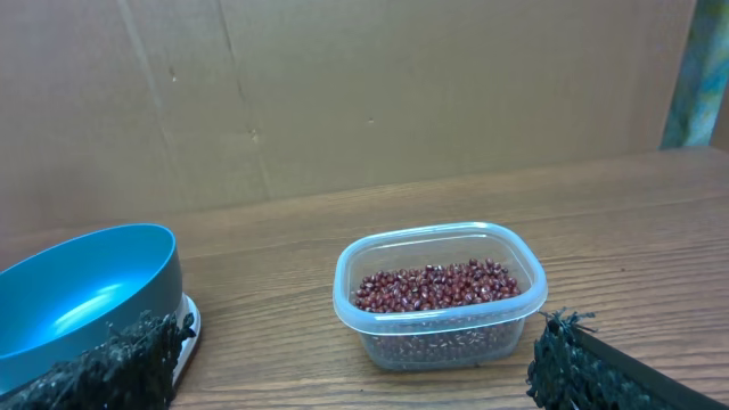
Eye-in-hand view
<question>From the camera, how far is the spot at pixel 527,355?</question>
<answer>Looks like 291 mm.</answer>
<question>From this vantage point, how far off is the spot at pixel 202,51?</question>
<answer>543 mm, roughly.</answer>
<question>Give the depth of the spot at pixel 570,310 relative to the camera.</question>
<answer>It's 326 mm away.</answer>
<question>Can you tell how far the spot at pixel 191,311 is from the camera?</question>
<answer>The depth is 365 mm.</answer>
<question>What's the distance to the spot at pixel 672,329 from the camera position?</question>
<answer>293 mm from the camera.</answer>
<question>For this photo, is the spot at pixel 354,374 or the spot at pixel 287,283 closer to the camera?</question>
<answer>the spot at pixel 354,374</answer>
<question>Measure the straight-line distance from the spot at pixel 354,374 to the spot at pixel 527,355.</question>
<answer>Roughly 139 mm in a straight line.</answer>
